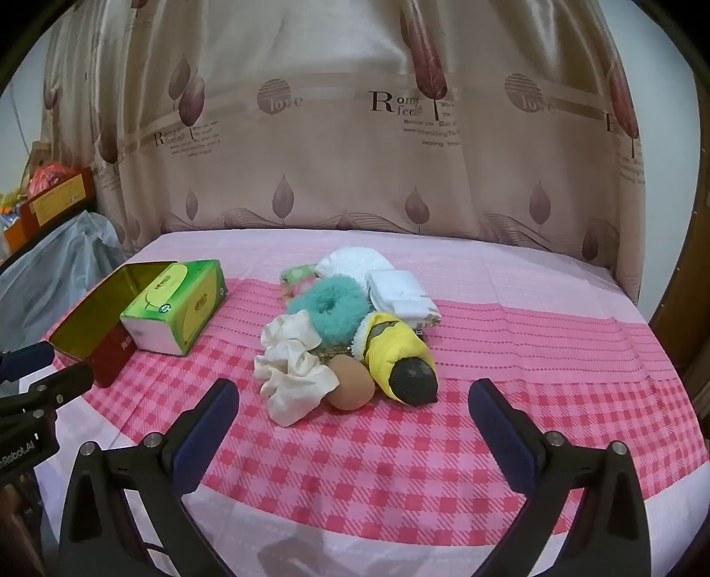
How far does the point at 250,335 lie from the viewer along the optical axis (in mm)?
310

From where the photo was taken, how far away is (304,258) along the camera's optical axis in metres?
0.462

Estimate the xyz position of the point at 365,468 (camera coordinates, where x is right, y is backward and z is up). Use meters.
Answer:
(0.010, -0.182, -0.129)

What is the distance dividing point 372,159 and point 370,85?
146 millimetres

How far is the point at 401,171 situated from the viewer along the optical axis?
0.454 metres

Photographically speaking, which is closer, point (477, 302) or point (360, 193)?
point (477, 302)

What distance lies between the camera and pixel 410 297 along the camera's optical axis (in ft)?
0.916

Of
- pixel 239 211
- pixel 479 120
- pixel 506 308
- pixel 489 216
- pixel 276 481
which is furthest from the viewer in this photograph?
pixel 239 211

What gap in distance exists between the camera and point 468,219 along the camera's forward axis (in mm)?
469

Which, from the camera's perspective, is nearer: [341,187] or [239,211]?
[341,187]

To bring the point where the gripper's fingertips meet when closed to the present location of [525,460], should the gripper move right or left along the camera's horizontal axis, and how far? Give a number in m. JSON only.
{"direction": "right", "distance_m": 0.049}

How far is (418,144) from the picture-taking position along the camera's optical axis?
0.414 m

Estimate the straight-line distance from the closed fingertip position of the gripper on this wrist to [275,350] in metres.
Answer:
0.105

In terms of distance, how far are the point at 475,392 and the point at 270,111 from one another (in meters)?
0.578

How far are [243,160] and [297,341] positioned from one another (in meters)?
0.489

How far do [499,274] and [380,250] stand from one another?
210 mm

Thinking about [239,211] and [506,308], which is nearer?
[506,308]

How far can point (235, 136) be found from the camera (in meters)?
0.478

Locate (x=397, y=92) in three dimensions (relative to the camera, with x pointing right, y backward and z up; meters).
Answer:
(0.078, -0.372, 0.363)

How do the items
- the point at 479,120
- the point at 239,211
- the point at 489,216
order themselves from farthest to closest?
the point at 239,211 → the point at 489,216 → the point at 479,120

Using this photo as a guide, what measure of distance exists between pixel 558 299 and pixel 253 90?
0.685 meters

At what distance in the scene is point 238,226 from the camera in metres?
0.597

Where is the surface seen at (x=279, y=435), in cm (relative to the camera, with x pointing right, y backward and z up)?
(-6.2, -20.6, -11.4)

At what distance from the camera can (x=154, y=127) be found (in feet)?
1.552

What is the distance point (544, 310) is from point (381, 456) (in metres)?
0.310

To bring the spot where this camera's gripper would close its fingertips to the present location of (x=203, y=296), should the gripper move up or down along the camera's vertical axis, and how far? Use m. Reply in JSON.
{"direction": "up", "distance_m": 0.042}

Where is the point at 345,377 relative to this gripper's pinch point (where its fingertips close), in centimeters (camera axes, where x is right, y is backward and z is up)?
(-0.7, -9.0, -2.7)
